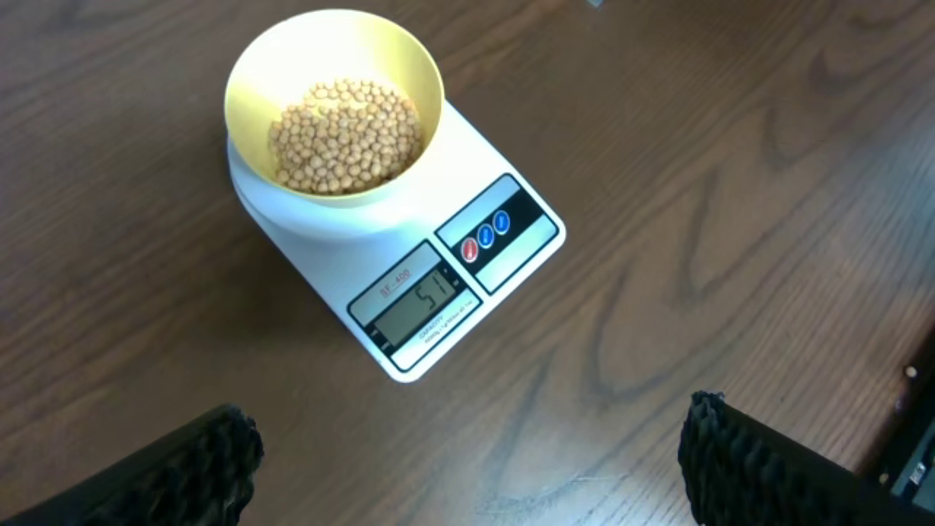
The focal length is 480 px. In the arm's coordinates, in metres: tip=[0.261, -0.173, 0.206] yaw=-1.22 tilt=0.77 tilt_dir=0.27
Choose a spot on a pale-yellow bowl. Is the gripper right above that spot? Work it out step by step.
Pale-yellow bowl: pixel (329, 44)
Going straight down, the gripper lands at: (443, 422)
Error right in the picture: about -0.078 m
Error up in the picture: about 0.218 m
Picture right, in the arm's axes = (cos(yaw), sin(yaw)) = (cos(-1.22), sin(-1.22)) = (0.344, -0.939)
Picture up, in the arm's axes = (-sin(yaw), cos(yaw)) = (0.939, 0.344)
Move = error right * picture right + error up * picture up = -0.078 * (0.344, -0.939) + 0.218 * (0.939, 0.344) = (0.178, 0.148) m
Goal = tip + move = (0.261, -0.173) + (0.178, 0.148) = (0.439, -0.025) m
Distance to move = sqrt(0.178^2 + 0.148^2) = 0.231 m
Lined up (within 0.02 m)? 0.231 >= 0.02, so no
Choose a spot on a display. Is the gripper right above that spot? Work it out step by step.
Display: pixel (427, 297)
Going straight down, the gripper lands at: (443, 422)
Error right in the picture: about -0.013 m
Error up in the picture: about 0.075 m
Picture right, in the arm's axes = (cos(yaw), sin(yaw)) = (cos(-1.22), sin(-1.22)) = (0.344, -0.939)
Picture up, in the arm's axes = (-sin(yaw), cos(yaw)) = (0.939, 0.344)
Move = error right * picture right + error up * picture up = -0.013 * (0.344, -0.939) + 0.075 * (0.939, 0.344) = (0.066, 0.038) m
Goal = tip + move = (0.261, -0.173) + (0.066, 0.038) = (0.327, -0.135) m
Distance to move = sqrt(0.066^2 + 0.038^2) = 0.076 m
Lined up (within 0.02 m)? 0.076 >= 0.02, so no
